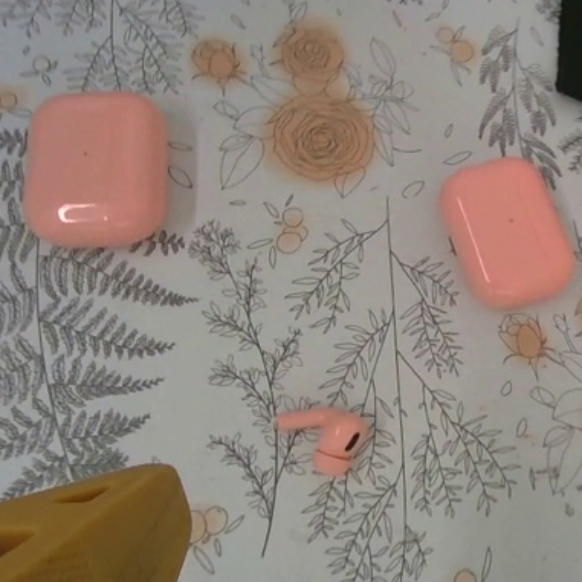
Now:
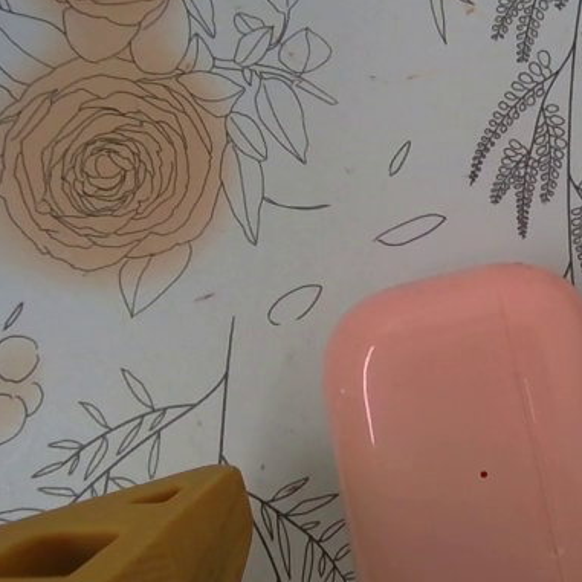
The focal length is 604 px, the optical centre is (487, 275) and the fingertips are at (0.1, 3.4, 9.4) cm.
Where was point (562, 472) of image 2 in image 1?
[539, 221]
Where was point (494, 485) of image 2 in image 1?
[515, 225]
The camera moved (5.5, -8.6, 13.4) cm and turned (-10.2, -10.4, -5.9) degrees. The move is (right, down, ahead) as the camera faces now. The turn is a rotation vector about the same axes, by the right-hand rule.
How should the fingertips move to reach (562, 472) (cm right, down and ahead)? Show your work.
Same point in image 1: (539, 221)
Lens distortion: small
Corrected for the turn = (539, 221) rotated by (10.2, 10.4, 5.9) degrees = (668, 118)
Parallax in y = 118 − 472 = -354 px
Pixels from centre = 118 − 275 = -157 px
Depth = (focal length × move down − pixels from centre × move ahead) / parallax = (604 × (-8.6) − (-157) × 13.4) / (-354) = (-5194.4 − (-2103.8)) / (-354) = -3090.6 / (-354) = 8.7 cm
Right of the camera = (x − centre x) × depth / focal length = (562 − 487) × 8.7 / 604 = 1.1 cm
Down from the camera = (y − centre y) × depth / focal length = (472 − 275) × 8.7 / 604 = 2.8 cm
Offset = (right, down, depth) − fingertips = (1.1, 2.8, 8.7) − (0.1, 3.4, 9.4) = (1.0, -0.6, -0.7) cm
Between the fingers? yes
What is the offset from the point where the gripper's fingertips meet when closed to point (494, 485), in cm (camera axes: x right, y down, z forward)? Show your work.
Same point in image 1: (515, 225)
Lens distortion: small
Corrected for the turn = (515, 225) rotated by (10.2, 10.4, 5.9) degrees = (641, 120)
Parallax in y = 120 − 485 = -365 px
Pixels from centre = 120 − 275 = -155 px
Depth = (focal length × move down − pixels from centre × move ahead) / parallax = (604 × (-8.6) − (-155) × 13.4) / (-365) = (-5194.4 − (-2077)) / (-365) = -3117.4 / (-365) = 8.5 cm
Right of the camera = (x − centre x) × depth / focal length = (494 − 487) × 8.5 / 604 = 0.1 cm
Down from the camera = (y − centre y) × depth / focal length = (485 − 275) × 8.5 / 604 = 3.0 cm
Offset = (right, down, depth) − fingertips = (0.1, 3.0, 8.5) − (0.1, 3.4, 9.4) = (0.0, -0.4, -0.9) cm
Between the fingers? yes
